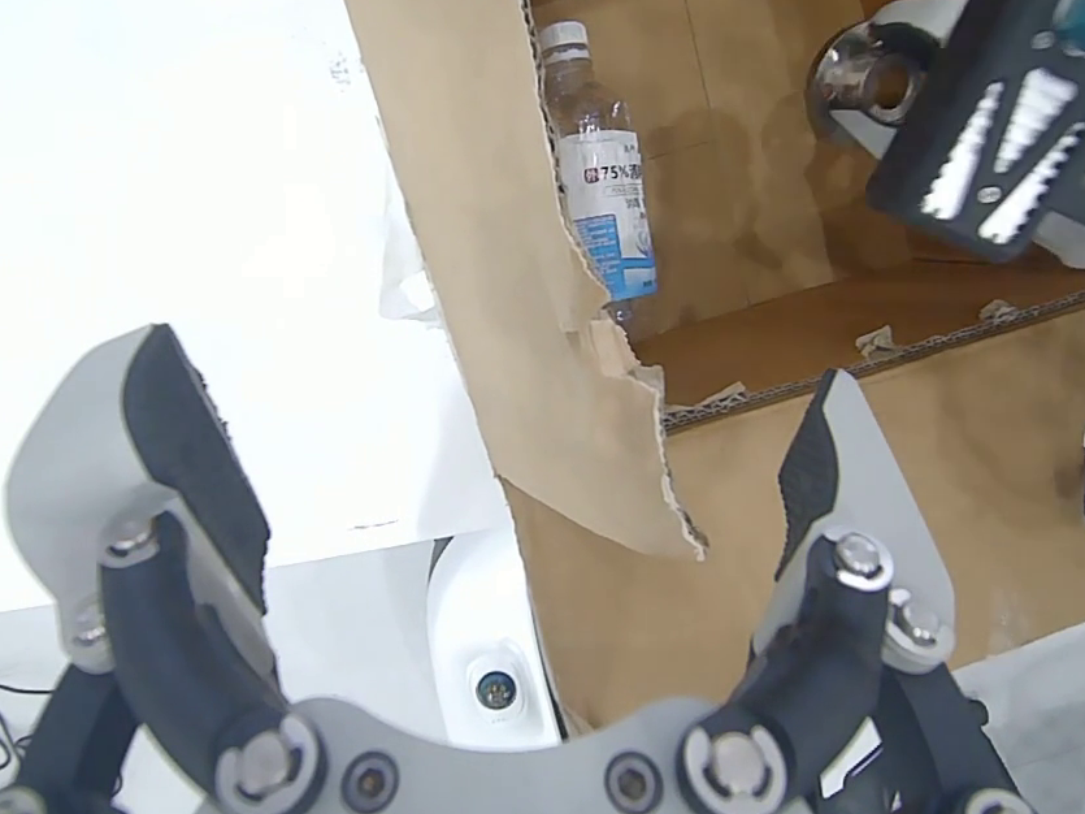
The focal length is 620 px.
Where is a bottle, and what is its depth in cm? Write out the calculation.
Location: (603, 198)
Edge pixels: (573, 19), (625, 303)
Size in the image = √((625 − 573)² + (303 − 19)²) = 289 px
Physical size ≈ 15.9 cm
Depth = focal length × physical size ÷ size in the image = 620 × 15.9 ÷ 289 = 34.1 cm
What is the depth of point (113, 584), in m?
0.07
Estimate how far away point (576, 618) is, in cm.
24.4
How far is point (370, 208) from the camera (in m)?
0.40
